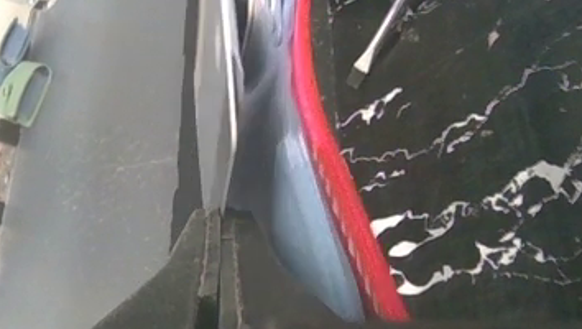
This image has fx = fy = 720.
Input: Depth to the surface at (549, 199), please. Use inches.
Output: about 10.6 in
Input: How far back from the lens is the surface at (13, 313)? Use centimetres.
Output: about 67.1 cm
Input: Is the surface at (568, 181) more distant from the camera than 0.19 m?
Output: yes
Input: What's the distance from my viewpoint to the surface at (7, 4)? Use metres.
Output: about 0.928 m
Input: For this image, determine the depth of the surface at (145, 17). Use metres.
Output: about 0.651 m
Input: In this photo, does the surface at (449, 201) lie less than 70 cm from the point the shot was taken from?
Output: yes
